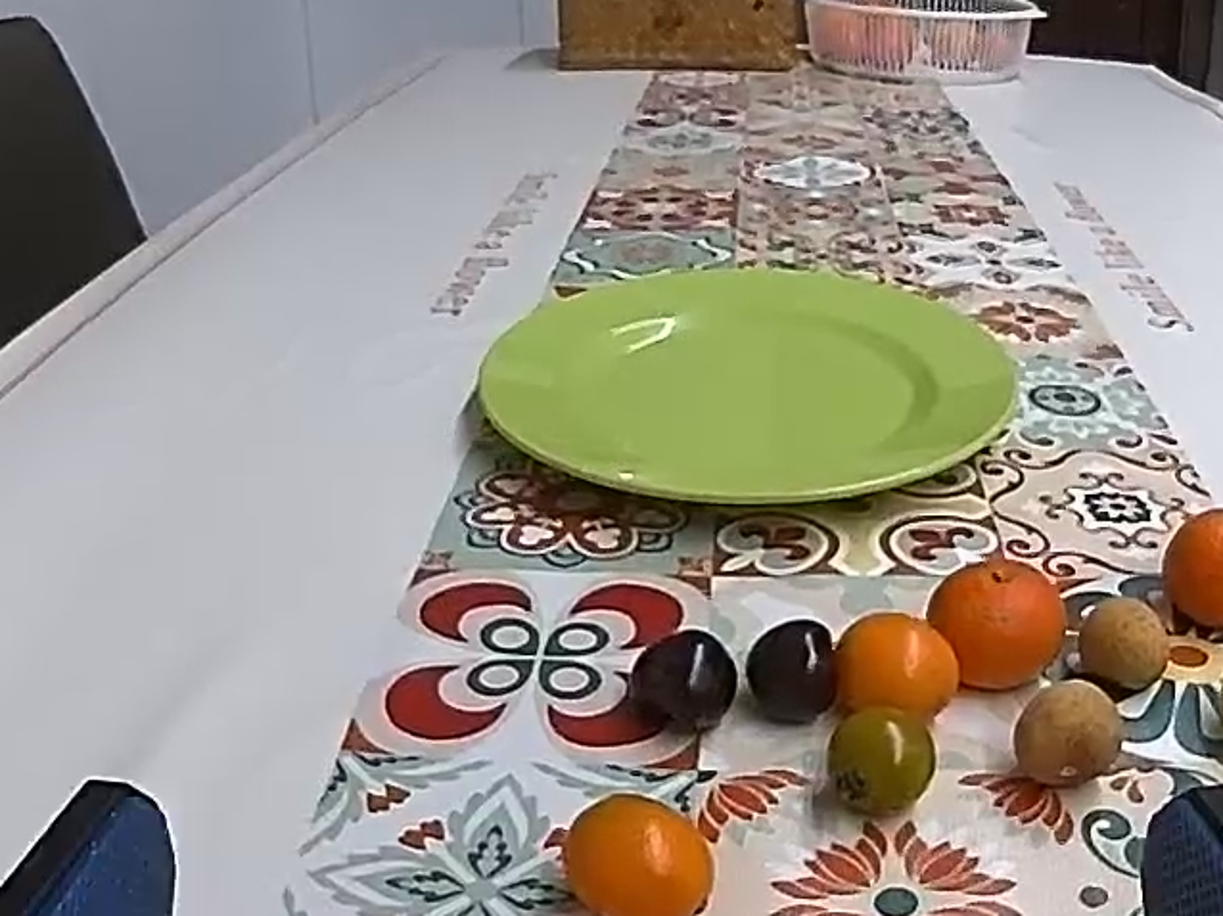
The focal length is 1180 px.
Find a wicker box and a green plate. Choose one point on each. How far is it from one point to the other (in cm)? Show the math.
Wicker box: at (612, 16), depth ≈ 118.5 cm
Green plate: at (696, 388), depth ≈ 49.6 cm
Difference across the image ≈ 44.0 cm
Depth difference = 118.5 − 49.6 = 68.9 cm
Distance = √(difference across the image² + depth difference²) = √(44.0² + 68.9²) = 81.8 cm
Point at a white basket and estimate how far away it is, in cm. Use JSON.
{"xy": [888, 33], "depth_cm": 114.1}
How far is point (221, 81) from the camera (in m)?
1.752
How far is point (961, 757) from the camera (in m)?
0.305
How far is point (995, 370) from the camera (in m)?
0.471
